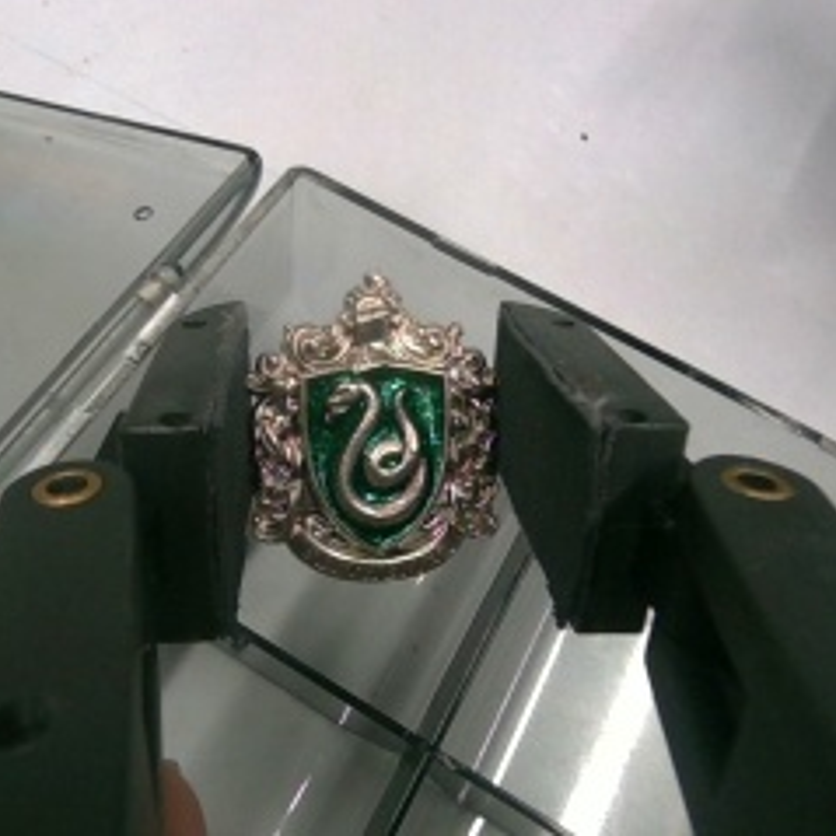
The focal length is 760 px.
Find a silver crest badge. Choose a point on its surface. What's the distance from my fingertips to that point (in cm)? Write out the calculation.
Where the fingertips would meet: pixel (366, 384), depth ≈ 10.8 cm
Silver crest badge: pixel (376, 494), depth ≈ 9.3 cm
Forward = object depth - fingertip depth = 9.3 - 10.8 = -1.5 cm
Right of the fingertips ≈ 0.1 cm
Down from the fingertips ≈ 1.4 cm
Total distance = √(forward² + right² + down²) = √((-1.5)² + 0.1² + 1.4²) = 2.1 cm
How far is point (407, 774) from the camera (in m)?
0.122
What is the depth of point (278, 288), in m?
0.162
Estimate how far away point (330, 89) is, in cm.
19.0
